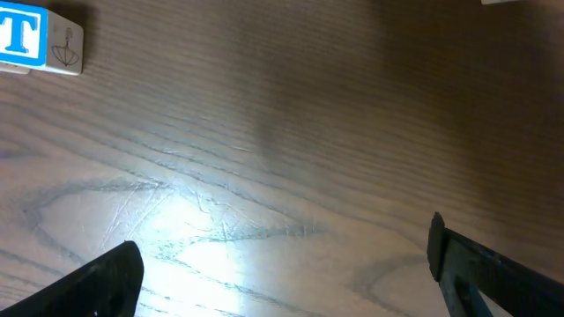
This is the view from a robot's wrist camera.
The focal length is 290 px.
Before approaching the block at (41, 38), the arm must first move 0.12 m to the left and 0.07 m up.
The approach depth from the fingertips to the block at (41, 38) is about 0.09 m.
